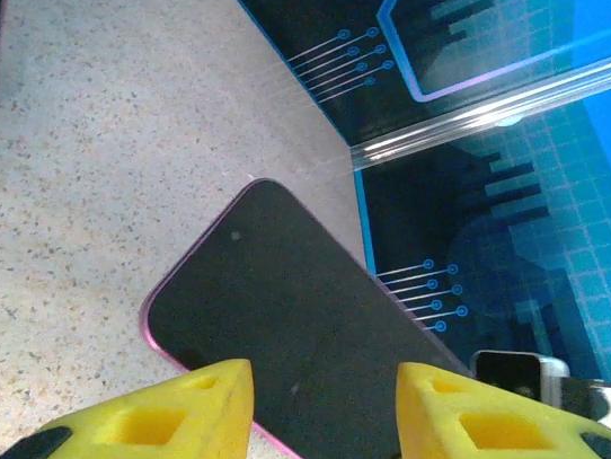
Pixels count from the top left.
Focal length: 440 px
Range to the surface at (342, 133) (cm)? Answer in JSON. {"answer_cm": 85.2}
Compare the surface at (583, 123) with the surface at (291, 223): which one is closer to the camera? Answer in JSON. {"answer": "surface at (291, 223)"}
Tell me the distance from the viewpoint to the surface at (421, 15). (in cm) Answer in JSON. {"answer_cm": 62.9}
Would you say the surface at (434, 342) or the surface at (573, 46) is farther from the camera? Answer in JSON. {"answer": "surface at (573, 46)"}
